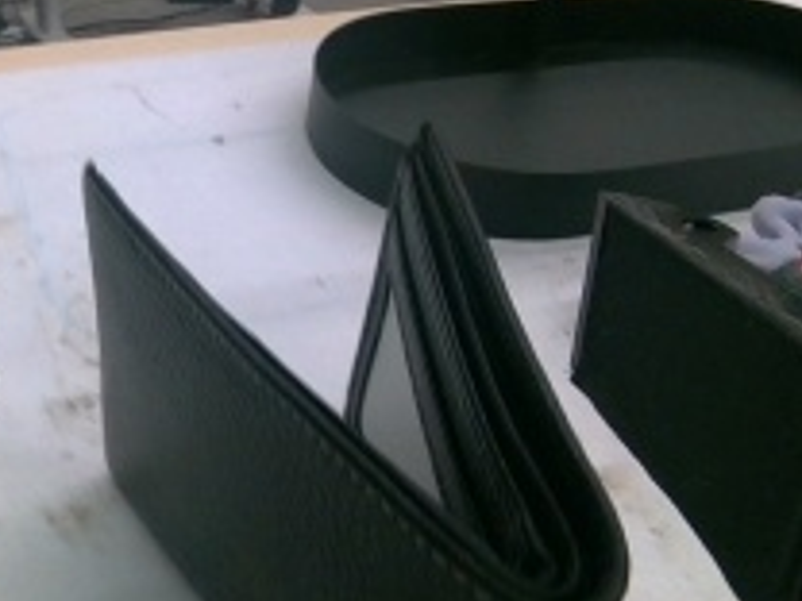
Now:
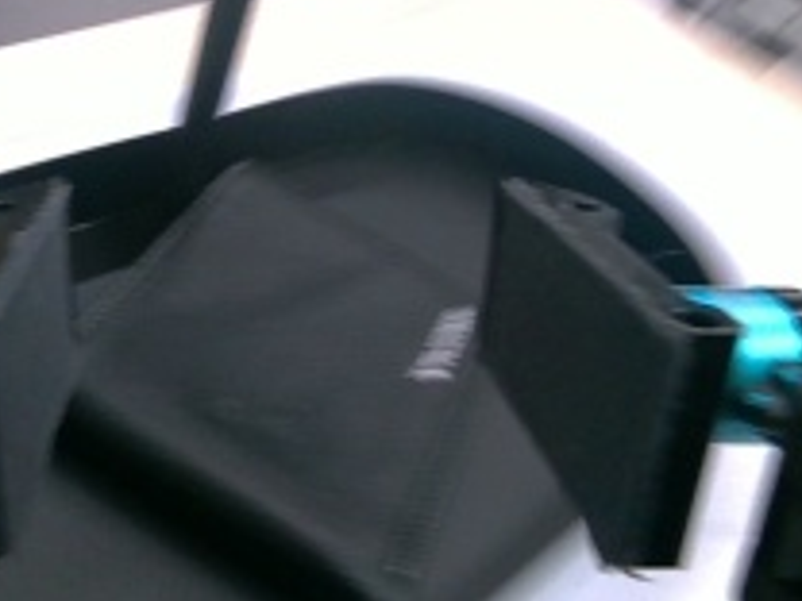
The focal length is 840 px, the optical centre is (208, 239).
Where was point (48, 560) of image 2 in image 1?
[451, 156]
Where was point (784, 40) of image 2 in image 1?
out of view
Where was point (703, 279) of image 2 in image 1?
out of view
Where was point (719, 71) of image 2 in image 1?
out of view
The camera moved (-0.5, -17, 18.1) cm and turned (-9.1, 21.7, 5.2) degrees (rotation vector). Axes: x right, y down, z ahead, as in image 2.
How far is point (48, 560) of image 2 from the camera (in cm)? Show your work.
Same point in image 1: (451, 156)
Lens distortion: small
Corrected for the turn = (451, 156) rotated by (9.1, -21.7, -5.2) degrees = (114, 14)
Parallax in y = 14 - 560 = -546 px
Pixels from centre = 14 - 239 = -225 px
Depth = (focal length · move down - pixels from centre · move ahead) / parallax = (840 · (-17) - (-225) · 18.1) / (-546) = (-14280 - (-4072.5)) / (-546) = -10207.5 / (-546) = 18.7 cm
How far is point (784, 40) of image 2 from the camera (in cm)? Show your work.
Same point in image 1: out of view, so can't triangulate
Estimated depth ≈ 228.8 cm
